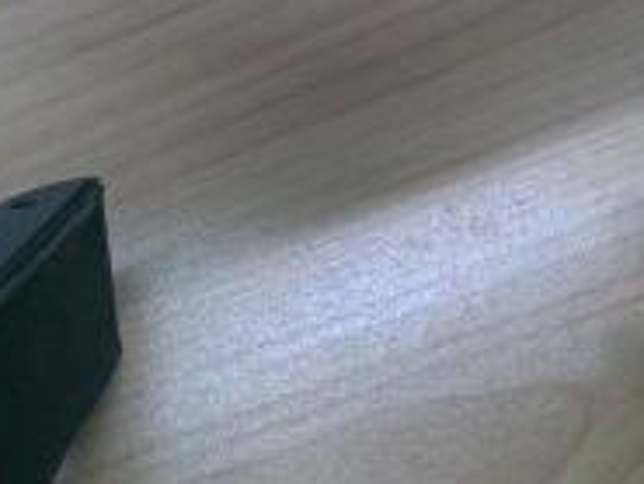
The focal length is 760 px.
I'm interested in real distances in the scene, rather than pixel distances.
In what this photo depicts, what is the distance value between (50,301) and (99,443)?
1.29 inches

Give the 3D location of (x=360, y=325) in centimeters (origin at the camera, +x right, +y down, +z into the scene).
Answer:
(0.6, 1.2, 11.3)

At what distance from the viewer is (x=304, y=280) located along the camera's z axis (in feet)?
0.381

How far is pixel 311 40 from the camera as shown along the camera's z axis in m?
0.135

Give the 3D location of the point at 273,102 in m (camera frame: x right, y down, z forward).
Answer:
(-0.008, -0.024, 0.129)

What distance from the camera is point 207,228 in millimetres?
119

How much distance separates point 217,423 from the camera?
107 millimetres

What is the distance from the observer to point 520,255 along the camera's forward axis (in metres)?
0.119

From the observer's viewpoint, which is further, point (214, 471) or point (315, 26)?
point (315, 26)

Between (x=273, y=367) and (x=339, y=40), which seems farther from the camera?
(x=339, y=40)

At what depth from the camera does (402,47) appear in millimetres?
136

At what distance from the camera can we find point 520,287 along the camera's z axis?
0.117 m

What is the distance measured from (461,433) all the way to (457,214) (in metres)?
0.035

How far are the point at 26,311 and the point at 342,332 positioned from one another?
0.163 feet

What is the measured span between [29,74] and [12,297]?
0.068 m

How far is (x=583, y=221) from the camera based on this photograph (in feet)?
0.401

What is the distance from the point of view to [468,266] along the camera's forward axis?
0.387ft

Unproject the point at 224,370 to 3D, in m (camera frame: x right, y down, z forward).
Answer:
(-0.014, 0.019, 0.110)

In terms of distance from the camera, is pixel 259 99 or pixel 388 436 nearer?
pixel 388 436

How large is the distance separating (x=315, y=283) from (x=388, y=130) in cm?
3.1

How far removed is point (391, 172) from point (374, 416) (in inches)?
1.58
